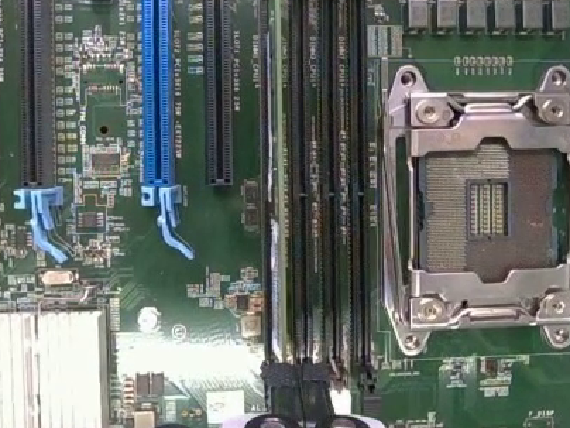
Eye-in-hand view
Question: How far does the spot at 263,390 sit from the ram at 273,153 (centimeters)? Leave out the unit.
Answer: 8.5

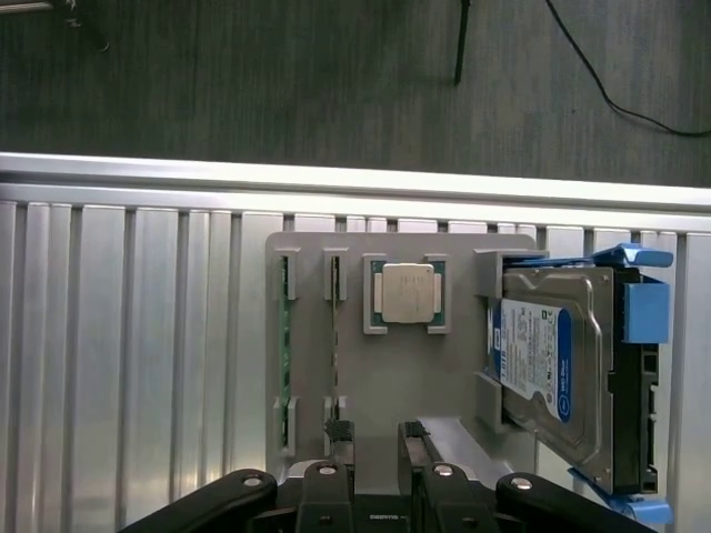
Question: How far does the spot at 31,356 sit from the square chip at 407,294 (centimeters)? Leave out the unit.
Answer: 28.4

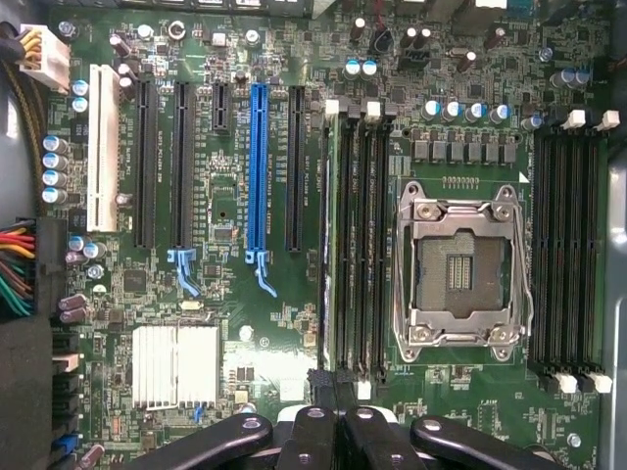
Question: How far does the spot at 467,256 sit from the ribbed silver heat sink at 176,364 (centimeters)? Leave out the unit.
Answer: 17.3

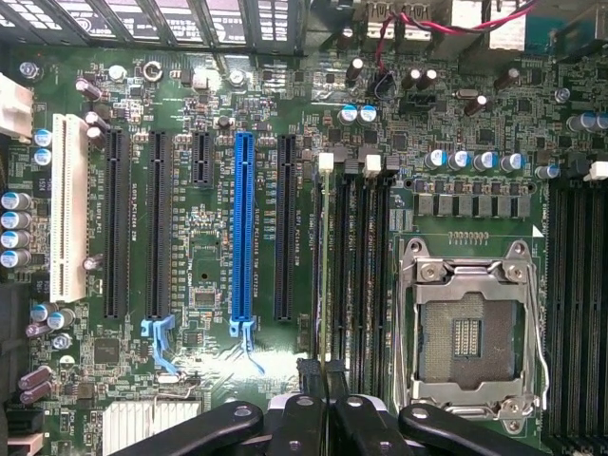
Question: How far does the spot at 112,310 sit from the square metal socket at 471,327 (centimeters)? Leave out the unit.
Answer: 18.1

